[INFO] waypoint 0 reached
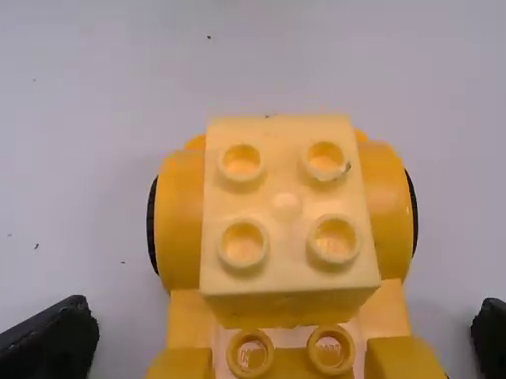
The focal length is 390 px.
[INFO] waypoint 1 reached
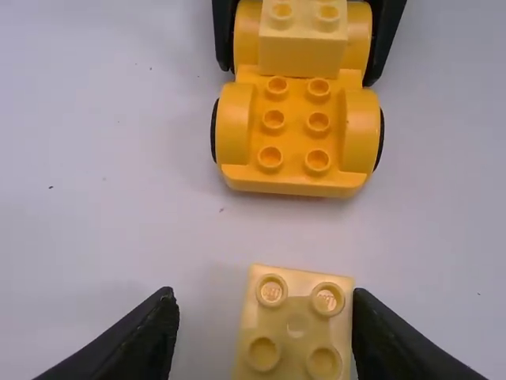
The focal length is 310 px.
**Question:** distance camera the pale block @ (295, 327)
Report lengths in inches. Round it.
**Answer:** 3 inches

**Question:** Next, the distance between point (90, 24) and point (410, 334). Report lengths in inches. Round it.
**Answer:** 8 inches

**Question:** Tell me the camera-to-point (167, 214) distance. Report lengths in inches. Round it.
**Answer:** 5 inches

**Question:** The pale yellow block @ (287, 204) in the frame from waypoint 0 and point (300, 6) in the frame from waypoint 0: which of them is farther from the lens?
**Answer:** Point (300, 6) in the frame from waypoint 0

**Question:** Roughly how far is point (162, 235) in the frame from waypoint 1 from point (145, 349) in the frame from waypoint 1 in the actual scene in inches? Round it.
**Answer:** 2 inches

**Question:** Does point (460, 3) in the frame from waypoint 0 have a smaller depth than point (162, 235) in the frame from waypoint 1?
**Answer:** No

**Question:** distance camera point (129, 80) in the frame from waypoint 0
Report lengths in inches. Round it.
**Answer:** 6 inches

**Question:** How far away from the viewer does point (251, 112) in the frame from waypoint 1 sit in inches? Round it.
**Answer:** 4 inches

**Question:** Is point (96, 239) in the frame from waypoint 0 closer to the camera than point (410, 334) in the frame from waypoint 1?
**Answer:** No

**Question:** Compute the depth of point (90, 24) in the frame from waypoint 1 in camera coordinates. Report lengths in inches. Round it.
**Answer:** 7 inches

